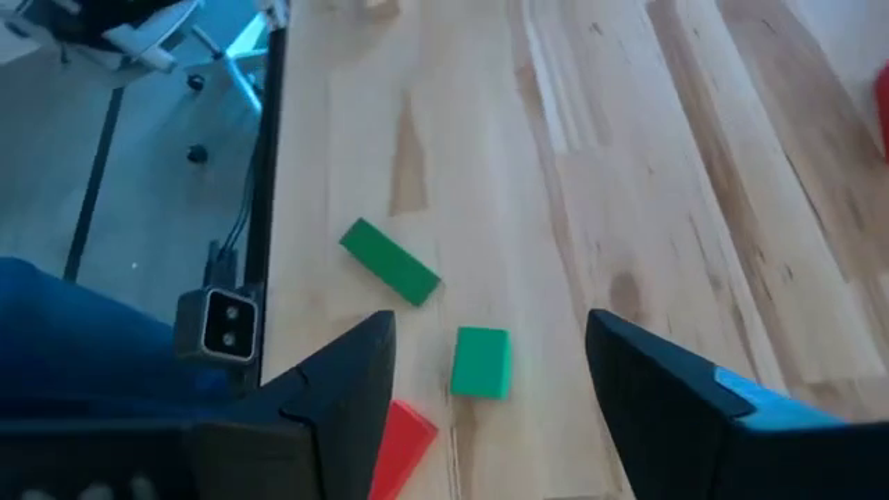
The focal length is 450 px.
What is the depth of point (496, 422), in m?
0.261
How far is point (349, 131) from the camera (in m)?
0.376
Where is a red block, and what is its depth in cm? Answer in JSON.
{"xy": [409, 435], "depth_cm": 25.6}
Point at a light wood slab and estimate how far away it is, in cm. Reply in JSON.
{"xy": [609, 152], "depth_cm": 30.4}
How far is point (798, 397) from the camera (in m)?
0.225
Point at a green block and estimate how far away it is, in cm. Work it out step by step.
Location: (378, 252)
Endpoints: (378, 275), (401, 247)
Span in pixels = √((401 - 378)² + (275 - 247)²) = 36 px
True span ≈ 2.4 cm
Distance = focal length × true span / span in pixels = 450 × 2.4 / 36 = 30.0 cm
